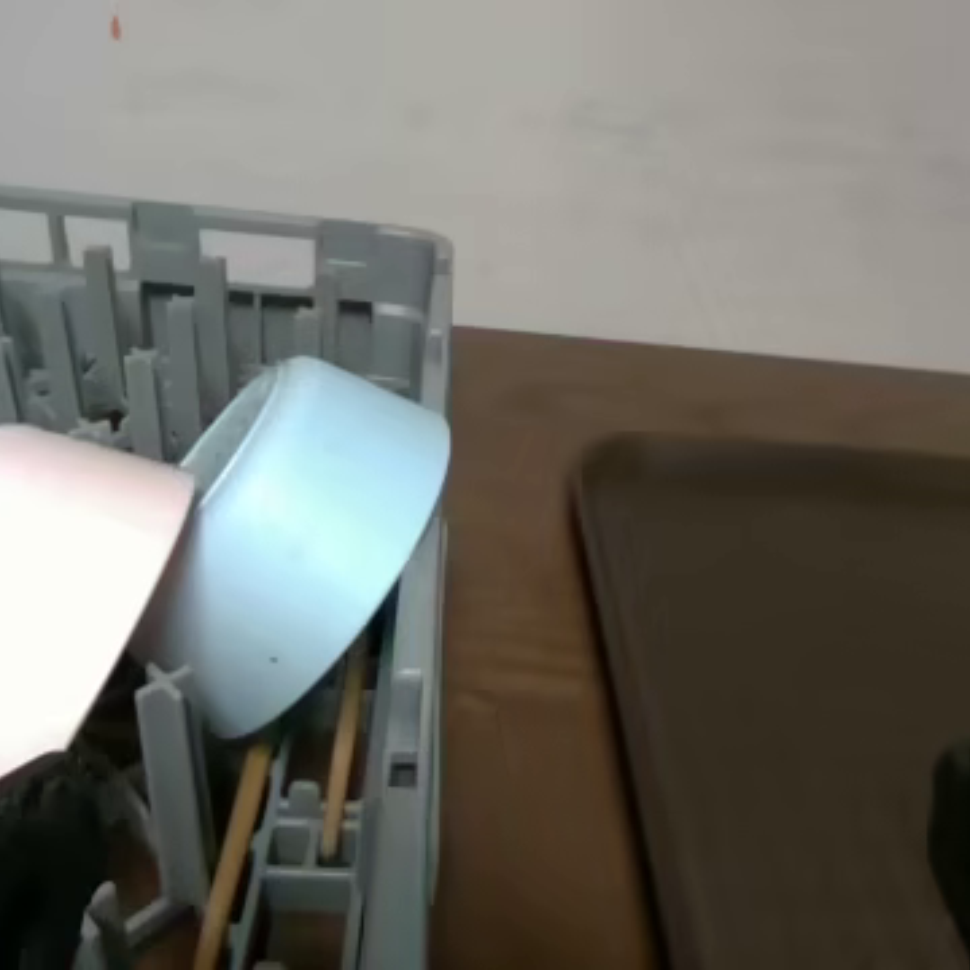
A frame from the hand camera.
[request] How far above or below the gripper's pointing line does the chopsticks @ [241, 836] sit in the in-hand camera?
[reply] 4.7 in down
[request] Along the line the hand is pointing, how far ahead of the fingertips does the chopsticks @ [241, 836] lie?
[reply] 4.0 in
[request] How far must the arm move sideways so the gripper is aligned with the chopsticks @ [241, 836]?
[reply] 2.8 in to the left
